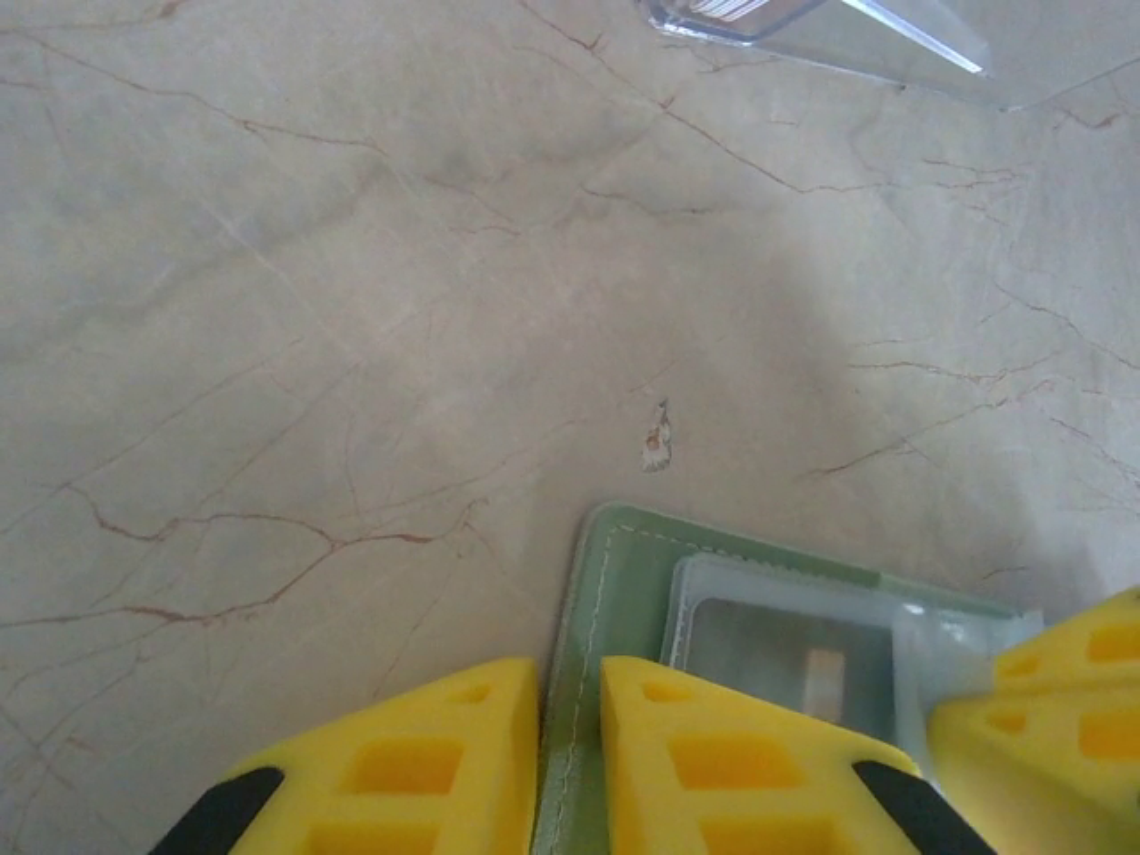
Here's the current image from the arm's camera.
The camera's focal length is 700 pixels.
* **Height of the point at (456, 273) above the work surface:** 0.00m
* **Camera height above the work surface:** 0.09m
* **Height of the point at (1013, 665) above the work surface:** 0.02m
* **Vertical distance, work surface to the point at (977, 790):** 0.02m
